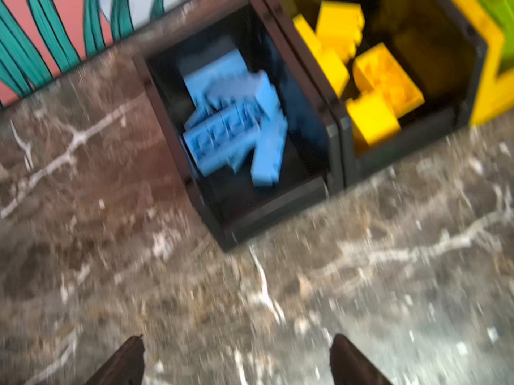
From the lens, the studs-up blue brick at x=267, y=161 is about 22.8 centimetres away.
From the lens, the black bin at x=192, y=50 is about 22.5 centimetres away.
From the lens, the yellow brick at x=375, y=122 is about 22.0 centimetres away.
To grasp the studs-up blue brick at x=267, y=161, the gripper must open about 2.6 centimetres.
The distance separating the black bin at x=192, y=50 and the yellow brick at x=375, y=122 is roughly 17.8 centimetres.
